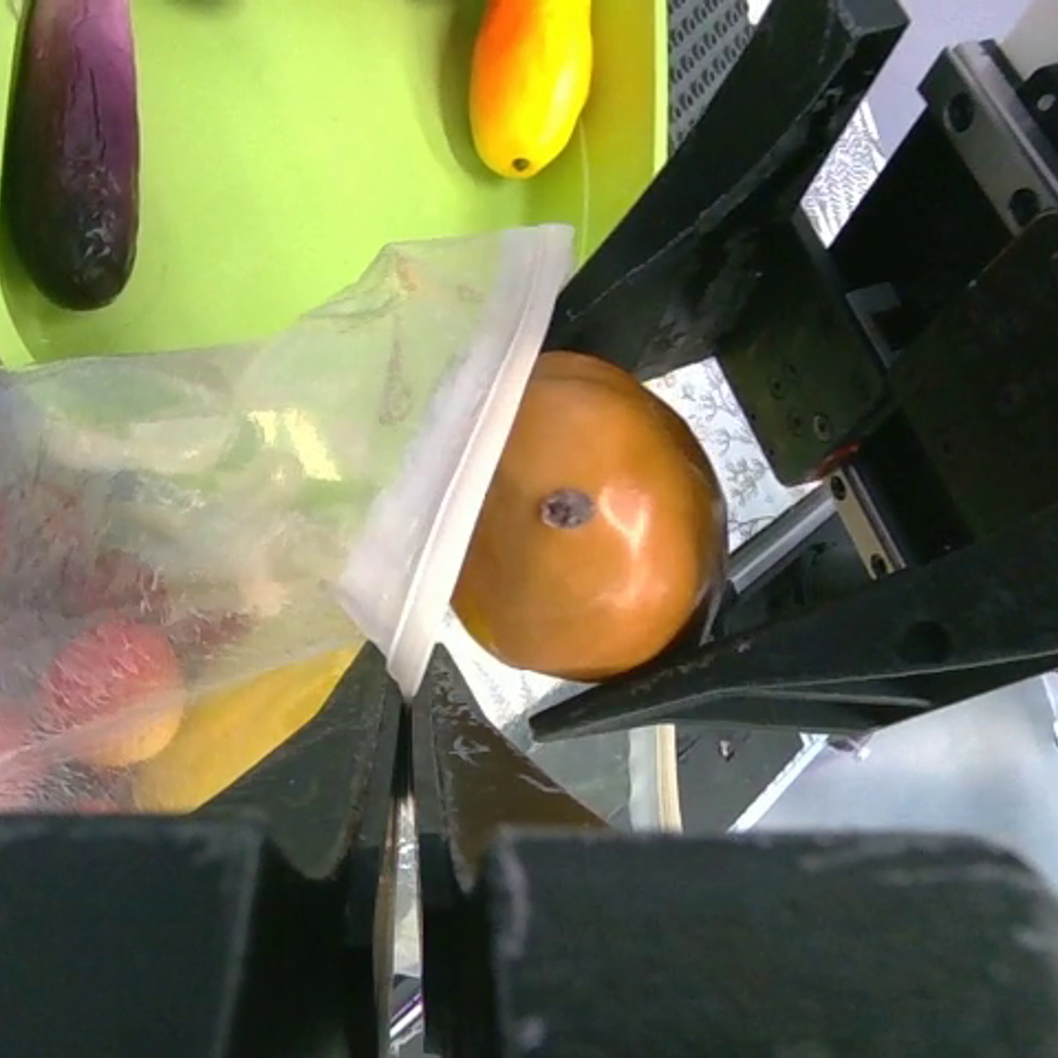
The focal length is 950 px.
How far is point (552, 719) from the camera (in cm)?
19.2
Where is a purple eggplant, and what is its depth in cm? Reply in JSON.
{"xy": [71, 142], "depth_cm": 31.9}
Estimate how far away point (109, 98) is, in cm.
32.8
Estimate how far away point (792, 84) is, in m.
0.158
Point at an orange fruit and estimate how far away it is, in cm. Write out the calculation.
Position in the image: (530, 80)
Endpoints: (468, 89), (589, 89)
Size in pixels = 589 - 468 = 121 px
Real size ≈ 5.7 cm
Distance = focal length × real size / size in pixels = 950 × 5.7 / 121 = 44.8 cm
